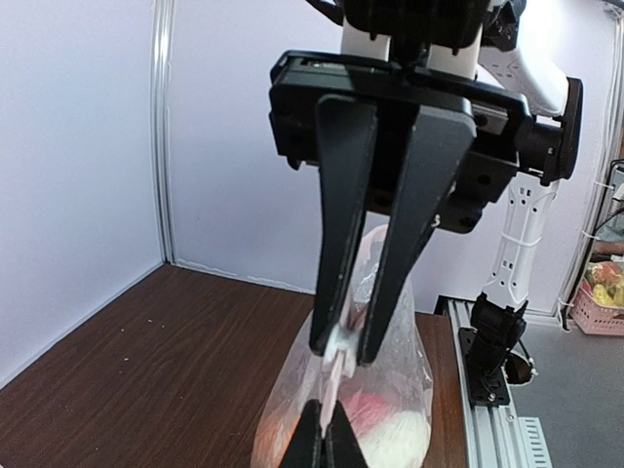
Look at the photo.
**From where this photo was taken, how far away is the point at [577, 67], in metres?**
0.464 metres

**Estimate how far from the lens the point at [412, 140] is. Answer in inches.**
3.5 inches

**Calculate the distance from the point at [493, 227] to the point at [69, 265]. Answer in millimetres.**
876 millimetres

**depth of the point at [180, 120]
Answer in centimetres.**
71.3 centimetres

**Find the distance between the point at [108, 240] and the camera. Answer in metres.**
0.621 metres

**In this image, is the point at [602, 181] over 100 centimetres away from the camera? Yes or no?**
no

